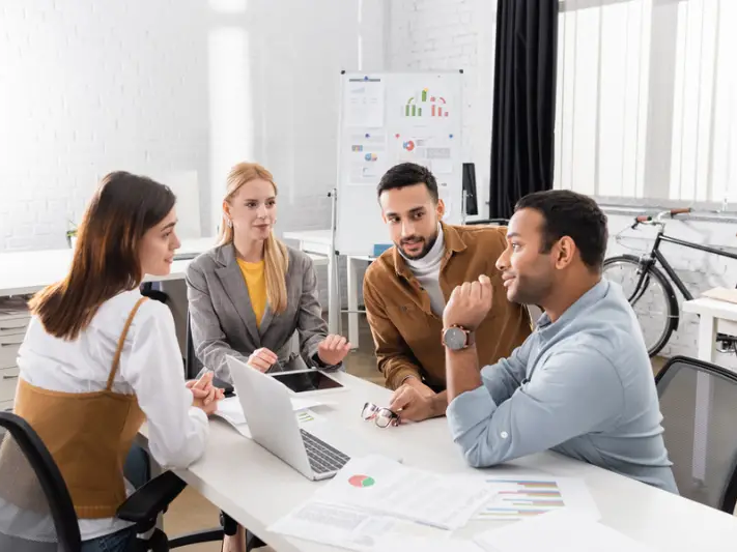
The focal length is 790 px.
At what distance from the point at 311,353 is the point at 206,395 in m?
0.55

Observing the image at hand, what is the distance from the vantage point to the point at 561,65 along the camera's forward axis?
538 cm

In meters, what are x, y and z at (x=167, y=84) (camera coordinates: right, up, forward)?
(-1.44, 1.37, 5.65)

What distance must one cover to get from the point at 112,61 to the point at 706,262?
13.3ft

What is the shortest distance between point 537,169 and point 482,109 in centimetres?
79

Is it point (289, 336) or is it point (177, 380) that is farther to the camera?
point (289, 336)

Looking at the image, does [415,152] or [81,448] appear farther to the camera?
[415,152]

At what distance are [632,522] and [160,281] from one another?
285 cm

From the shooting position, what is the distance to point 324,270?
6.36 meters

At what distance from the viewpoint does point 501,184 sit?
5.73 metres

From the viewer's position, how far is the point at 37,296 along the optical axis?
1636mm

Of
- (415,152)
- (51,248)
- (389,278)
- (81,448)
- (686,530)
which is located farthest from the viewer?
(51,248)

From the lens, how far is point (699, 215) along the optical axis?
466 cm

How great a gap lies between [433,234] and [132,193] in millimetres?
998

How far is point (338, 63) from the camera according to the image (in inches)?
253

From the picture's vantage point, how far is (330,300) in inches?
202

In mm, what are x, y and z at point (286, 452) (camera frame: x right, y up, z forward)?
(-160, -344, 1543)

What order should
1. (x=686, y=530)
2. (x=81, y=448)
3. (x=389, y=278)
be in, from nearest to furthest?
(x=686, y=530) < (x=81, y=448) < (x=389, y=278)

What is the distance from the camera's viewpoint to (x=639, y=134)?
4969 millimetres

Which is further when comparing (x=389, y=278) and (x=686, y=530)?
(x=389, y=278)

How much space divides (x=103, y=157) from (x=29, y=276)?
2.08m

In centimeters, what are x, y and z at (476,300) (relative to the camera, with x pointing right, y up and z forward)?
(22, -5, 165)

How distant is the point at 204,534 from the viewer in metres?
2.50
